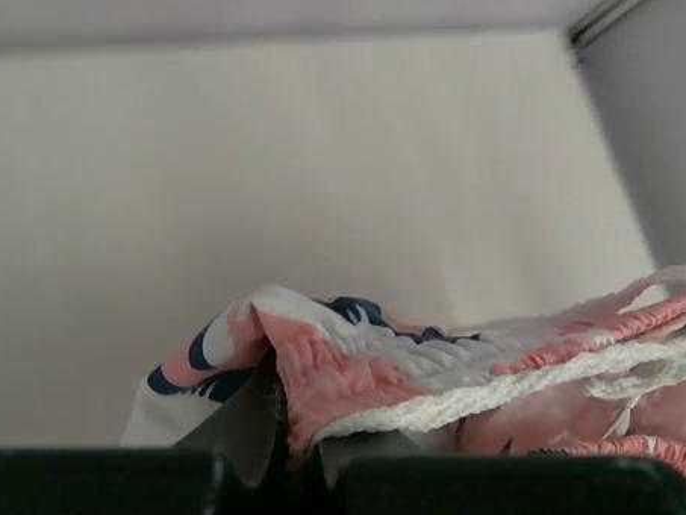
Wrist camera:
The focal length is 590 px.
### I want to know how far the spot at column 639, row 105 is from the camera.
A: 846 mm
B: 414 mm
A

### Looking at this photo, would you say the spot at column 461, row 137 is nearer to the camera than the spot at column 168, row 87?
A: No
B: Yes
A

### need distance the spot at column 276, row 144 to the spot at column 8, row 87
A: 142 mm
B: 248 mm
B

